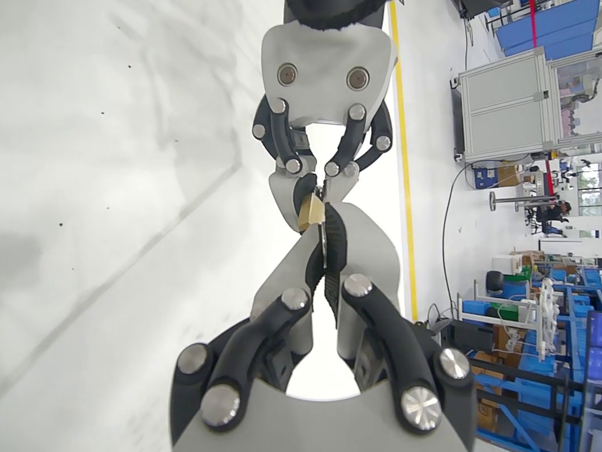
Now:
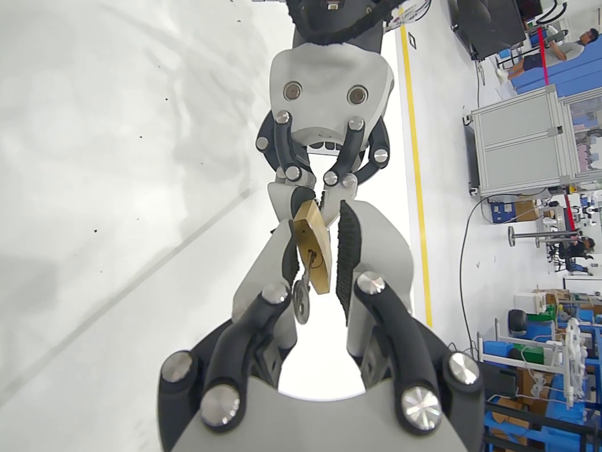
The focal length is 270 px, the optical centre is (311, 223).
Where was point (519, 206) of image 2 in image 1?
[502, 171]
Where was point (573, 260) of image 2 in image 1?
[550, 223]
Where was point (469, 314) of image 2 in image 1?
[450, 276]
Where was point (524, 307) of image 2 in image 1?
[502, 268]
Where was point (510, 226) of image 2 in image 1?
[492, 191]
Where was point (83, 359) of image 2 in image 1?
[65, 362]
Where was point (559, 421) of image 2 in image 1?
[532, 373]
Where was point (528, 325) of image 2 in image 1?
[504, 285]
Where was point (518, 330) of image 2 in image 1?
[495, 290]
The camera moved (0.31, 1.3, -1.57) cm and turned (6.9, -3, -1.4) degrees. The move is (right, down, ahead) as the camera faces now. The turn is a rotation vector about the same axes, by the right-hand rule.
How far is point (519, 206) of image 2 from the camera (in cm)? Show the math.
Match in image 1: (502, 171)
Lens distortion: too large to triangulate
Depth by eye ~ 311.5 cm
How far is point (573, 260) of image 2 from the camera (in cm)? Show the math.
Match in image 1: (550, 223)
Lens distortion: too large to triangulate
Depth by eye ~ 568.6 cm
